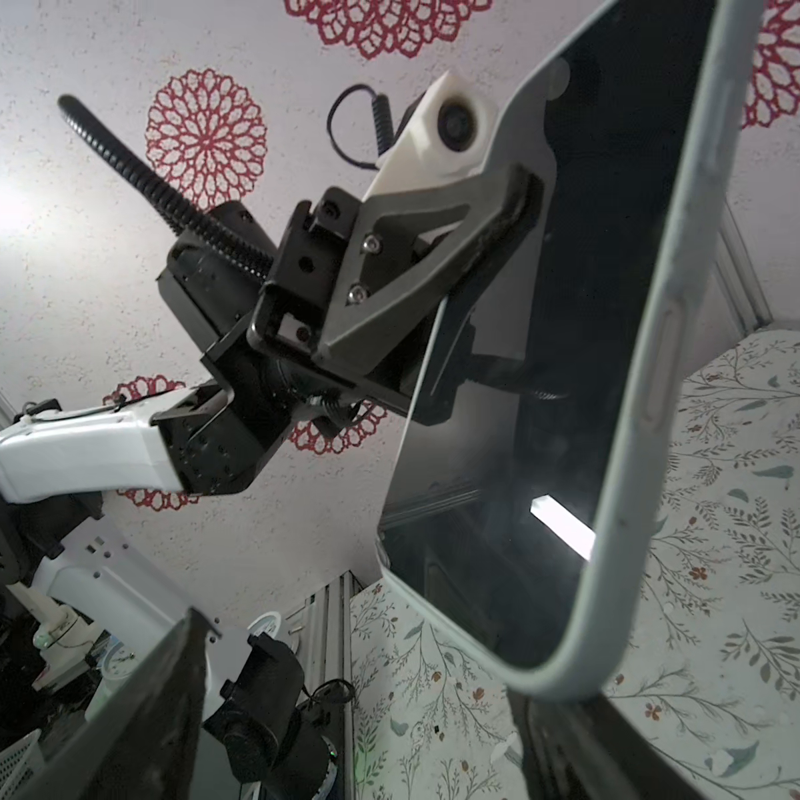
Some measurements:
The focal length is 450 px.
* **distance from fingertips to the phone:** 4.1 cm.
